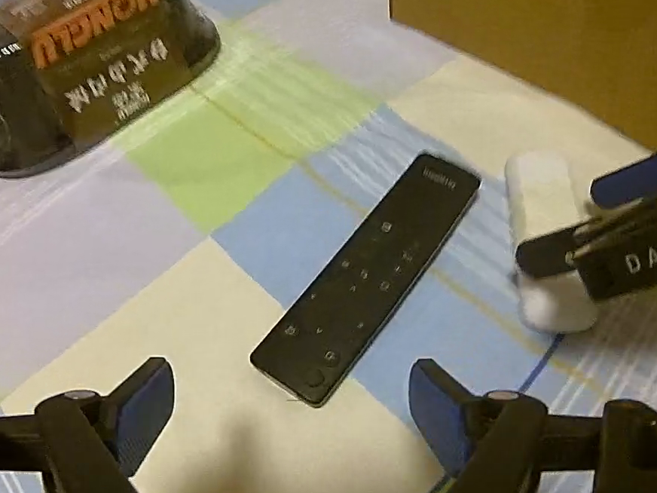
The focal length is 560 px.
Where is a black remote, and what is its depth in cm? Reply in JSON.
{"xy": [371, 274], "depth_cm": 26.2}
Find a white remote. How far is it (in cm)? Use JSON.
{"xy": [543, 194], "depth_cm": 28.1}
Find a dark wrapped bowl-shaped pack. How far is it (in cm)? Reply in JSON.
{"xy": [87, 52], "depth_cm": 33.0}
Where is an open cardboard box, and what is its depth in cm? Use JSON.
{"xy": [593, 1], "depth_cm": 27.8}
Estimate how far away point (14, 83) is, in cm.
31.2
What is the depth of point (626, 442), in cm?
7.3
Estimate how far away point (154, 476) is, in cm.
22.1
